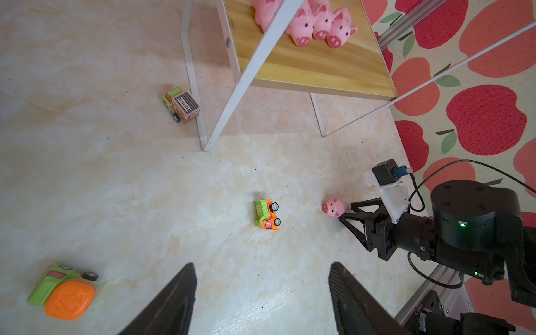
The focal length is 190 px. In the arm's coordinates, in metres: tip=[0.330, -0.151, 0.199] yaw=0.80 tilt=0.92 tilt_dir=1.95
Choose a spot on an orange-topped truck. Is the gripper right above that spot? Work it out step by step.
Orange-topped truck: pixel (65, 291)
Where the gripper would land: (195, 250)
Offset right in the image: about -0.111 m
Offset up in the image: about -0.025 m
Image right, in the arm's axes = (cos(yaw), sin(yaw)) = (cos(0.80), sin(0.80)) = (0.697, 0.717)
Image up, in the arm's axes = (-sin(yaw), cos(yaw)) = (-0.717, 0.697)
Move = offset right * image right + offset up * image up = -0.111 * (0.697, 0.717) + (-0.025) * (-0.717, 0.697) = (-0.059, -0.097) m
New position = tip + move = (0.330, -0.151) + (-0.059, -0.097) = (0.271, -0.248) m
Length of the move = sqrt((-0.059)^2 + (-0.097)^2) = 0.114 m
Lined up (within 0.02 m)? 0.114 >= 0.02, so no
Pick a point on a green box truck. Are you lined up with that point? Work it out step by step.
Green box truck: pixel (182, 105)
Where the gripper would land: (195, 250)
Offset right in the image: about -0.043 m
Offset up in the image: about 0.175 m
Image right, in the arm's axes = (cos(yaw), sin(yaw)) = (cos(0.80), sin(0.80)) = (0.697, 0.717)
Image up, in the arm's axes = (-sin(yaw), cos(yaw)) = (-0.717, 0.697)
Move = offset right * image right + offset up * image up = -0.043 * (0.697, 0.717) + 0.175 * (-0.717, 0.697) = (-0.155, 0.091) m
New position = tip + move = (0.330, -0.151) + (-0.155, 0.091) = (0.175, -0.060) m
Length of the move = sqrt((-0.155)^2 + 0.091^2) = 0.180 m
Lined up (within 0.02 m)? 0.180 >= 0.02, so no
